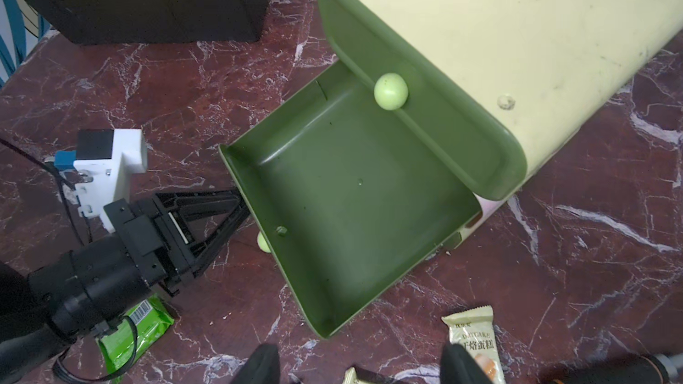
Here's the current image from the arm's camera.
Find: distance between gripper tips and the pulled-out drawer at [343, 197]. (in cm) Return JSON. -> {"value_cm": 24.0}
